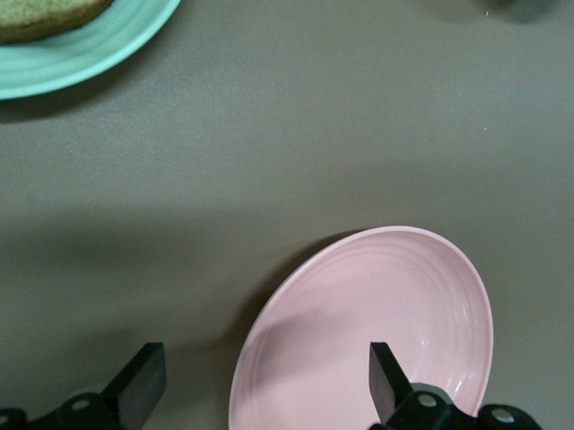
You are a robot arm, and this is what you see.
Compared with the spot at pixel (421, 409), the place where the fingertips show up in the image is higher.
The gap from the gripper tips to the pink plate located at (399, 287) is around 4.6 inches.
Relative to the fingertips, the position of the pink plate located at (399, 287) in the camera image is higher.
